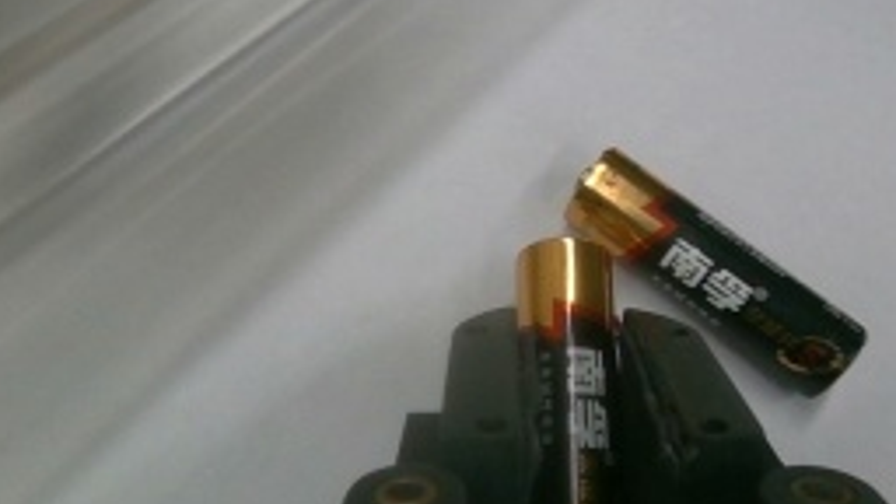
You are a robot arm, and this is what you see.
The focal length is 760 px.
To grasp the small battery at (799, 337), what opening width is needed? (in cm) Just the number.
1.2
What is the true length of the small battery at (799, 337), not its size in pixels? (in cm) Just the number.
4.9
